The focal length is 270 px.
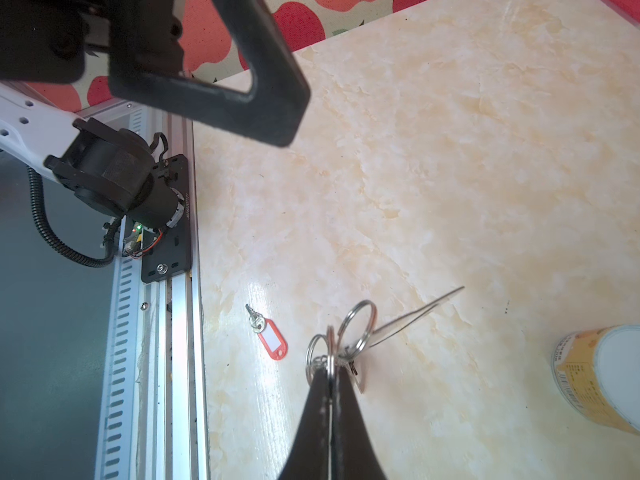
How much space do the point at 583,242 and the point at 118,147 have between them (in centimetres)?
52.6

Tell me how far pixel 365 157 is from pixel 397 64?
0.607 ft

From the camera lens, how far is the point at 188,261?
383mm

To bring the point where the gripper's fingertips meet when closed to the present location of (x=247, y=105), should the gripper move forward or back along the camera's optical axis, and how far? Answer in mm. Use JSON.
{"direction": "back", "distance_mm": 30}

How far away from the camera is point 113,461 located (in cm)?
31.7

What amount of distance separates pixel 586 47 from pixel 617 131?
15.1cm

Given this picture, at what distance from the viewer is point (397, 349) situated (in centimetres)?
29.2

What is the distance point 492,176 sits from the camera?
336mm

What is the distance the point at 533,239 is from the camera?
0.984 feet

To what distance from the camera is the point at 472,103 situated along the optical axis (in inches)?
15.03

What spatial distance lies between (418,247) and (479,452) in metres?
0.193

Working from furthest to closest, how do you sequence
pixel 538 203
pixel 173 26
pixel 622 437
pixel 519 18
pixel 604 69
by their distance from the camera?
1. pixel 519 18
2. pixel 604 69
3. pixel 538 203
4. pixel 622 437
5. pixel 173 26

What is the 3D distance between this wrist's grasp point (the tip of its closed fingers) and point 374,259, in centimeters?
24.6

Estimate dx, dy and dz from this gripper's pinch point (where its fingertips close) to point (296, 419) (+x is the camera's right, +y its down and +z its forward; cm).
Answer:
(-2.6, 12.9, 19.4)

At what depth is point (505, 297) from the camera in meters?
0.286

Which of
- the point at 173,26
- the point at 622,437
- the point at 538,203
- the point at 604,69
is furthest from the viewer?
the point at 604,69

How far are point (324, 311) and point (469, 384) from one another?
0.163 meters

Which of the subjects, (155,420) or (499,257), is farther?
(155,420)

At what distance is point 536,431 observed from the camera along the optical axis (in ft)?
0.801

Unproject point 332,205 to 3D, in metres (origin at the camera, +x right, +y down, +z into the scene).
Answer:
(0.019, -0.046, 0.372)

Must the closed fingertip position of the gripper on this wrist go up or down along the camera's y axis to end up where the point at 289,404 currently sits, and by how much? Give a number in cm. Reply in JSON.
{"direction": "down", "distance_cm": 11.8}

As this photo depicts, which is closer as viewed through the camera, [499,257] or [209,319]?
[499,257]

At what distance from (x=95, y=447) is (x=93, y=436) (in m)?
0.011

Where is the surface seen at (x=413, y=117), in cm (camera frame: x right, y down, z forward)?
(14.2, -17.4, 39.4)

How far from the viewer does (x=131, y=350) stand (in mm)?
359

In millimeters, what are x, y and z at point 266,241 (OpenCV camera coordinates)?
(-72, 1, 374)

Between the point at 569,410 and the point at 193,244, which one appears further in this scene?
the point at 193,244
